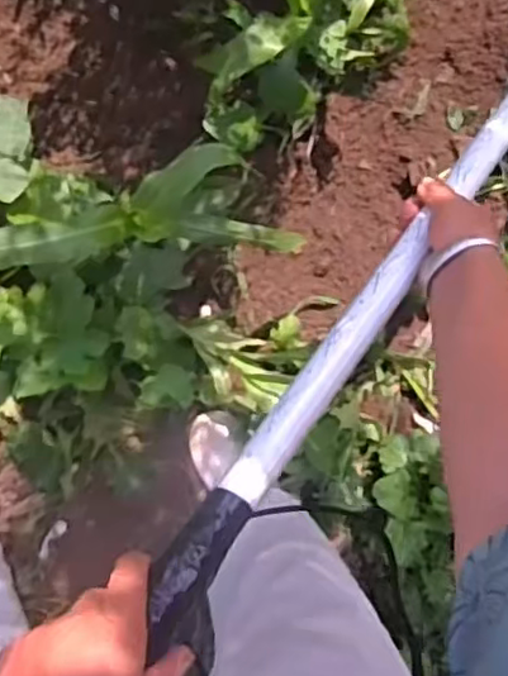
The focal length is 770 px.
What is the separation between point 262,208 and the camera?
1127 millimetres

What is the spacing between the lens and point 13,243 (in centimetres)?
81.0

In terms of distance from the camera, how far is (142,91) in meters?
1.099

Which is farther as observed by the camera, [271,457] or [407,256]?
[407,256]

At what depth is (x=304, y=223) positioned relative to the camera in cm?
116.2

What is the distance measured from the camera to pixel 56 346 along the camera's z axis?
101.2 cm

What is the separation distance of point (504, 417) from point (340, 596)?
0.393 m

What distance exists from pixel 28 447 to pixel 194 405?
0.231 metres

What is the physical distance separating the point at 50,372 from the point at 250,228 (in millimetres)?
329

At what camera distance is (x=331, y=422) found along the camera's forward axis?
1043 millimetres

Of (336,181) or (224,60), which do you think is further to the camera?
(336,181)

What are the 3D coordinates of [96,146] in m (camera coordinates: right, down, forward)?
(-0.224, -0.276, 1.096)

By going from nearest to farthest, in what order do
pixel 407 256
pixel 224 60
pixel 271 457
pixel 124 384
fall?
pixel 271 457 → pixel 407 256 → pixel 224 60 → pixel 124 384

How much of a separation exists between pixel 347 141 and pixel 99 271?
1.376ft

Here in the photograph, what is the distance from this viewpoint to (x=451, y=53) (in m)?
1.159

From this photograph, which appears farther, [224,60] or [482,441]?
[224,60]

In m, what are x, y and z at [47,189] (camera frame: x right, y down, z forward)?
(-0.269, -0.196, 1.010)

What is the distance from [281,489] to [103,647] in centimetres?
74.4

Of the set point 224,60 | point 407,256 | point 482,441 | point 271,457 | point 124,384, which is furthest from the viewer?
point 124,384

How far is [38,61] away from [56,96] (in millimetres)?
75

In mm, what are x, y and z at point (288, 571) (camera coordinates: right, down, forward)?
(36, 232, 799)

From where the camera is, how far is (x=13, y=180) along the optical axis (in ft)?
3.063

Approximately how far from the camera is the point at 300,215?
1155mm
